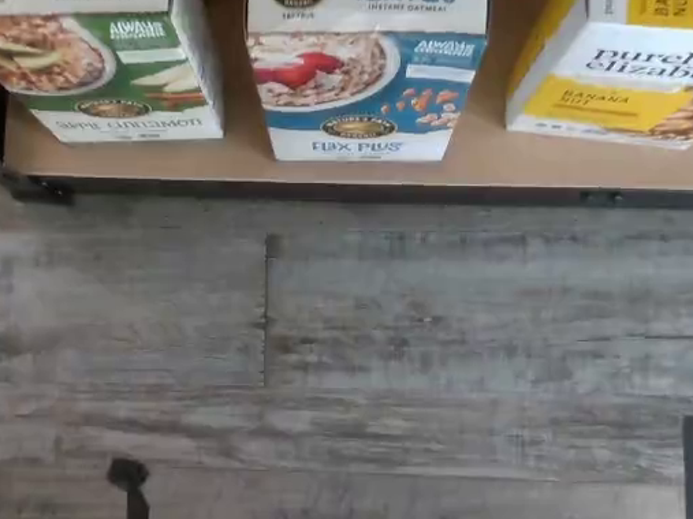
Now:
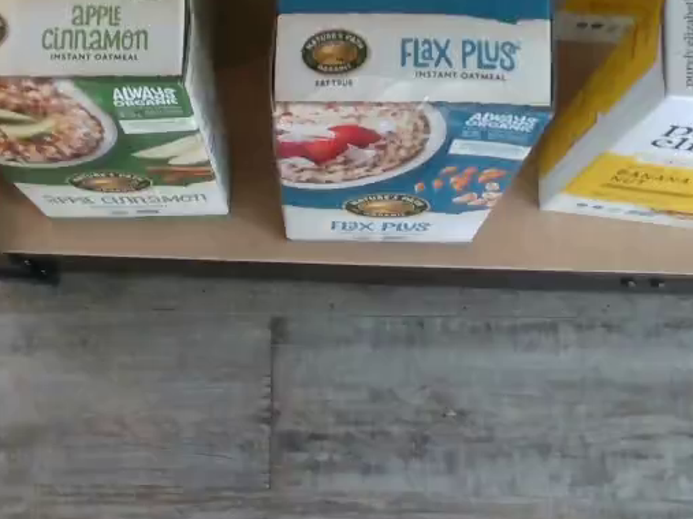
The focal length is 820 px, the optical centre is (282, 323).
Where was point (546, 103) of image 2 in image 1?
[481, 31]
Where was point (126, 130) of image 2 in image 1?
[123, 60]
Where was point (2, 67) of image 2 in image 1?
[15, 7]
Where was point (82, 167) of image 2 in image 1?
[88, 94]
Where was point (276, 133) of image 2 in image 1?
[252, 61]
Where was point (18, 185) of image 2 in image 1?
[34, 111]
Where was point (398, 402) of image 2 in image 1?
[380, 309]
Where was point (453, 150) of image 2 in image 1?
[409, 74]
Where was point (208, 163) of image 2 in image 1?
[199, 89]
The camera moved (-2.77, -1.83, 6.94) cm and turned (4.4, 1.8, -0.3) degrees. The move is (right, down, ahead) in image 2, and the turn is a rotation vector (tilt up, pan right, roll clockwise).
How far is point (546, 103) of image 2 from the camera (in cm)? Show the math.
Match in image 1: (481, 31)
Lens distortion: small
With the camera's turn undone = (481, 31) rotated by (-4.4, -1.8, 0.3) degrees = (451, 103)
Disparity in x = 451 - 546 = -95 px
Pixels from centre = 451 - 282 = 169 px
Depth = (focal length * move right - pixels from centre * move ahead) / disparity = (820 * (-2.77) - 169 * 6.94) / (-95) = (-2271.4 - 1172.86) / (-95) = -3444.26 / (-95) = 36.3 cm
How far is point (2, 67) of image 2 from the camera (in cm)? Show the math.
Match in image 1: (15, 7)
Lens distortion: small
With the camera's turn undone = (15, 7) rotated by (-4.4, -1.8, 0.3) degrees = (-5, 73)
Disparity in x = -5 - 2 = -7 px, too small to triangulate
Estimated depth: about 37.6 cm
